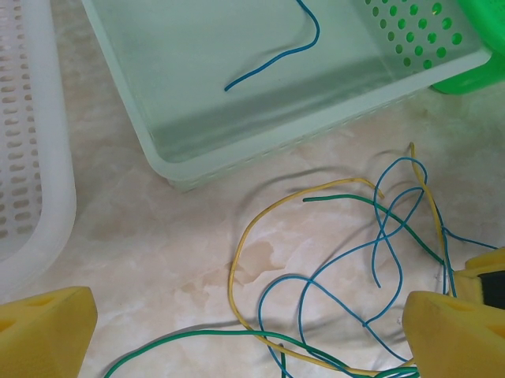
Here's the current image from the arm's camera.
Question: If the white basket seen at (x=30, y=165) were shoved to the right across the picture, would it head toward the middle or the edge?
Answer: the middle

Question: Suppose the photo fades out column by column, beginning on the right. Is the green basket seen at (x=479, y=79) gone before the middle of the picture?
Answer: yes

